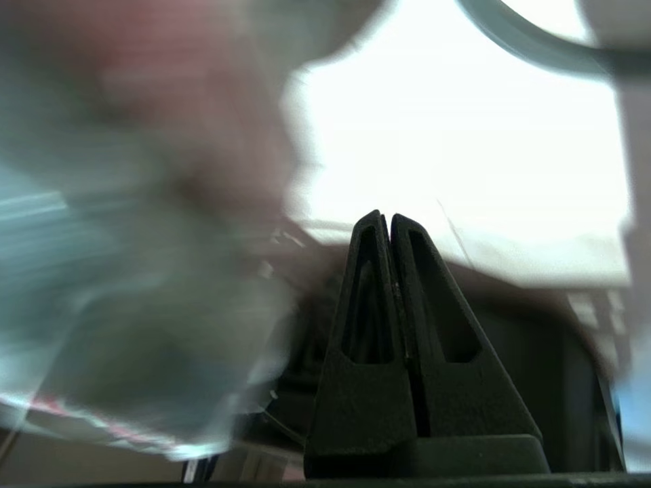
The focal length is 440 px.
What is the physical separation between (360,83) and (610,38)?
175mm

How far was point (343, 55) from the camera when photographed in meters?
0.33

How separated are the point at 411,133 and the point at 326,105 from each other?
78 mm

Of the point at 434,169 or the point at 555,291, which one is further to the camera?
the point at 555,291

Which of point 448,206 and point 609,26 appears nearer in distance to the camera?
point 609,26

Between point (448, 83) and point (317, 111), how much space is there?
0.389 ft

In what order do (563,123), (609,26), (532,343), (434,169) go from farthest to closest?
1. (532,343)
2. (434,169)
3. (563,123)
4. (609,26)

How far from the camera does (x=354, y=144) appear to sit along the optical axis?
411 millimetres

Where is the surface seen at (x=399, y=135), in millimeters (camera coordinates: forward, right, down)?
(385, 65, -97)

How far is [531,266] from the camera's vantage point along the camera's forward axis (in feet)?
1.66

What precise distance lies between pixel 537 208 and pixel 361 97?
0.21 meters

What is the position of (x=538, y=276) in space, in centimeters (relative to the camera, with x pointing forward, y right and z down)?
(51.6, 26.0, 3.9)

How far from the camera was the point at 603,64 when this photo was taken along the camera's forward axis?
0.895ft

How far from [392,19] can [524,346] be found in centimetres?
40.3

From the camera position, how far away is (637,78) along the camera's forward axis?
276mm

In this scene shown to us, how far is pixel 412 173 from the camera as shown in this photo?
423mm

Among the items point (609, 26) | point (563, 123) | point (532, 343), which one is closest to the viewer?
point (609, 26)

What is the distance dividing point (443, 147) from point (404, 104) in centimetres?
5.6

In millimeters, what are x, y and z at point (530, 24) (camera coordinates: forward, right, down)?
(268, 130, -140)

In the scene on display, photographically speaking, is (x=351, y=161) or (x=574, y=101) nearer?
(x=574, y=101)

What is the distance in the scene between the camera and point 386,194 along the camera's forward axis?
1.526 ft

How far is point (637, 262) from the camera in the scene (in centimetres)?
44.3

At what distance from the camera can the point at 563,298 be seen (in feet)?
1.74
